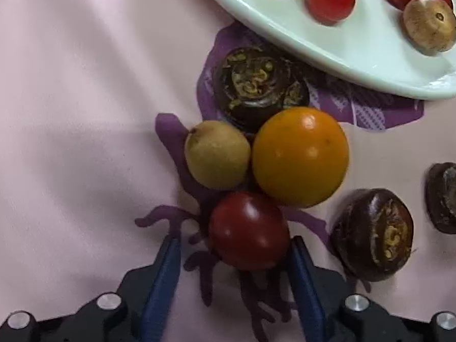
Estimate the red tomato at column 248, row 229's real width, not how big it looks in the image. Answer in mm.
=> I'd say 33 millimeters.
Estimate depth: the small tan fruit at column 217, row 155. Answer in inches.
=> Somewhere near 4.6 inches.
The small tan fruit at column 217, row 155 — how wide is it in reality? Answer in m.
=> It measures about 0.026 meters.
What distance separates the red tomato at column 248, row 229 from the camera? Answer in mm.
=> 113 millimeters or so.
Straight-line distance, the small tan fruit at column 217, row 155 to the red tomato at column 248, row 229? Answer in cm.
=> approx 3.0 centimeters
